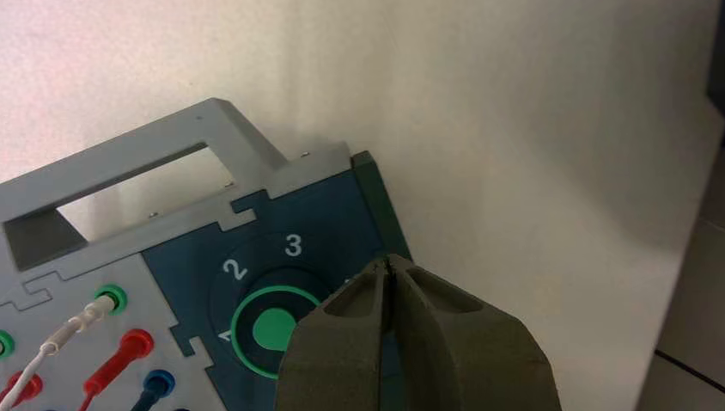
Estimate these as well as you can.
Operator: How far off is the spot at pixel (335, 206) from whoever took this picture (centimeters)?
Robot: 16.0 centimeters.
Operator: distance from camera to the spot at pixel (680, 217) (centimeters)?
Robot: About 26.1 centimeters.
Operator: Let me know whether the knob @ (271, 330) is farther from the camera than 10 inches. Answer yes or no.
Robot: no
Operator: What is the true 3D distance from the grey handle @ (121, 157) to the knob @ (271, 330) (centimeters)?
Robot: Estimated: 9.4 centimeters.
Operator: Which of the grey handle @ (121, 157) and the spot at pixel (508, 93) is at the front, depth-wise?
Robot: The grey handle @ (121, 157), it seems.
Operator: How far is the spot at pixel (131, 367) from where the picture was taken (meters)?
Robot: About 0.172 meters from the camera.
